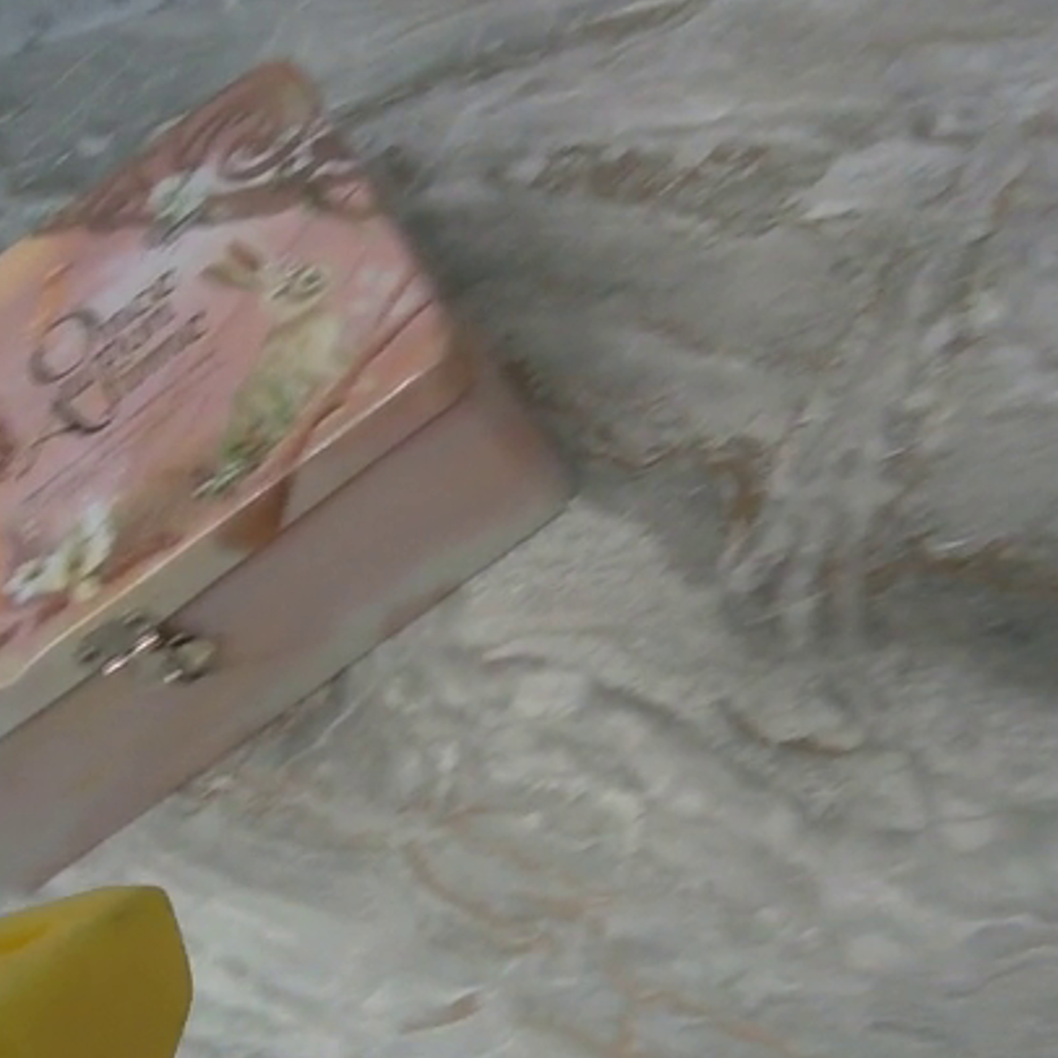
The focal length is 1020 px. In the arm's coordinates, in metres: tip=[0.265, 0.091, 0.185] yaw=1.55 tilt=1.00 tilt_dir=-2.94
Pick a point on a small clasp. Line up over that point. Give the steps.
Small clasp: pixel (149, 650)
Spot straight below the gripper: (934, 1027)
Gap right in the image ≈ -0.193 m
Gap up in the image ≈ 0.096 m
Image right, in the arm's axes = (cos(yaw), sin(yaw)) = (cos(1.55), sin(1.55)) = (0.021, 1.000)
Image up, in the arm's axes = (-sin(yaw), cos(yaw)) = (-1.000, 0.021)
Move = gap right × image right + gap up × image up = -0.193 × (0.021, 1.000) + 0.096 × (-1.000, 0.021) = (-0.100, -0.191) m
New position = tip + move = (0.265, 0.091) + (-0.100, -0.191) = (0.165, -0.100) m
Length of the move = √((-0.100)² + (-0.191)²) = 0.216 m
Lined up before the move (within 0.02 m)? 0.216 ≥ 0.02, so no
